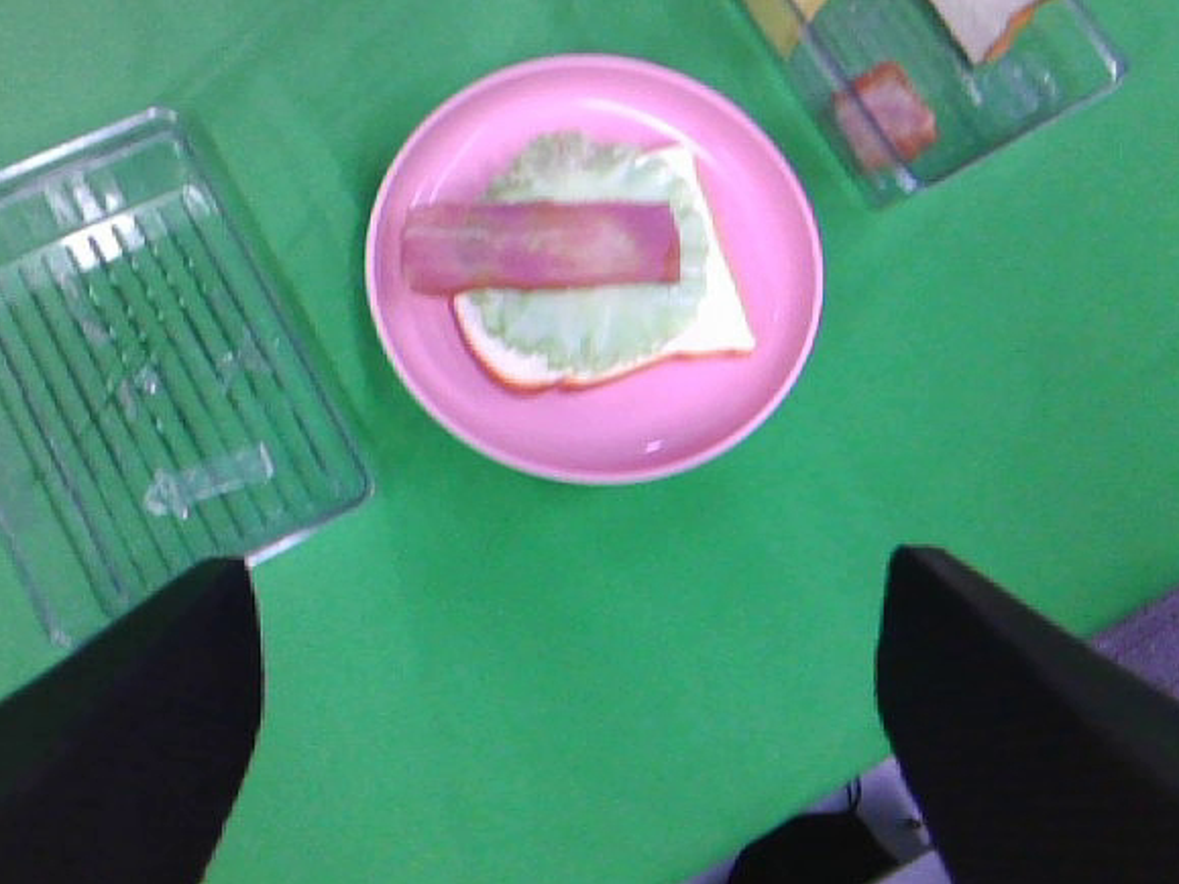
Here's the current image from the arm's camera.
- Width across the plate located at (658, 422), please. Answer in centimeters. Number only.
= 21.1
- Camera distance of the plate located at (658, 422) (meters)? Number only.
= 0.473
